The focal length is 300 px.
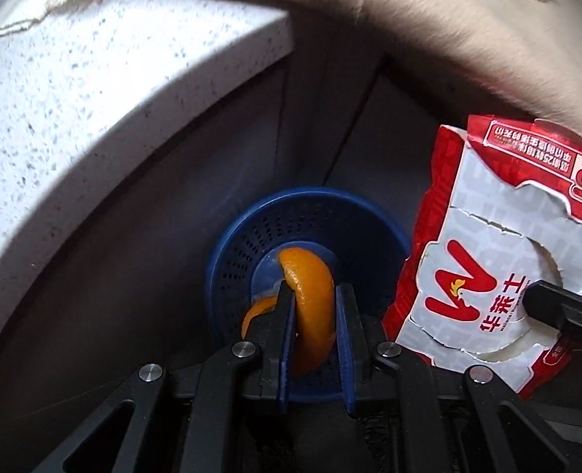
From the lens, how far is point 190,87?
110 mm

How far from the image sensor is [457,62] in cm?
10.0

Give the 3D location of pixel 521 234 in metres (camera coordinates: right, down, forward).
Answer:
(0.092, 0.001, 0.097)

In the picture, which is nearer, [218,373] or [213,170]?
[218,373]

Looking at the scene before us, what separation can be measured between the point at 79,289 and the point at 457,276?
0.23 meters

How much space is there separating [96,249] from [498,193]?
0.21m

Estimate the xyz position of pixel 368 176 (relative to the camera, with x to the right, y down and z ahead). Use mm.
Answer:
(84, -65, 317)

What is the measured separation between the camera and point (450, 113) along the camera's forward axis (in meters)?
0.17

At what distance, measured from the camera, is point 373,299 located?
1.432 ft

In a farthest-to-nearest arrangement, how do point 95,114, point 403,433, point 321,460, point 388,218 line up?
1. point 321,460
2. point 388,218
3. point 95,114
4. point 403,433

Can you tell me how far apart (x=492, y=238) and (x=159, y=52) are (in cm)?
16.0

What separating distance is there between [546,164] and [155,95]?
0.495ft

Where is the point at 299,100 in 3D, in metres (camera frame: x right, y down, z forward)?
(0.006, -0.121, 0.252)

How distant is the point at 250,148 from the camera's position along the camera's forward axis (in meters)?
0.25

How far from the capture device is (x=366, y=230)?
0.38 m

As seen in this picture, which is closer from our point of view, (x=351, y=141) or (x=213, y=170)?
(x=213, y=170)

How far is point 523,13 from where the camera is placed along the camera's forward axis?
0.12 m

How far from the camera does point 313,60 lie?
208mm

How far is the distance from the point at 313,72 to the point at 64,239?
21.8cm

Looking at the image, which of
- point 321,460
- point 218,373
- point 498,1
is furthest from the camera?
point 321,460

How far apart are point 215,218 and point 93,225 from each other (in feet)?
0.53

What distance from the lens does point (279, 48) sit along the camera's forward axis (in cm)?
13.2
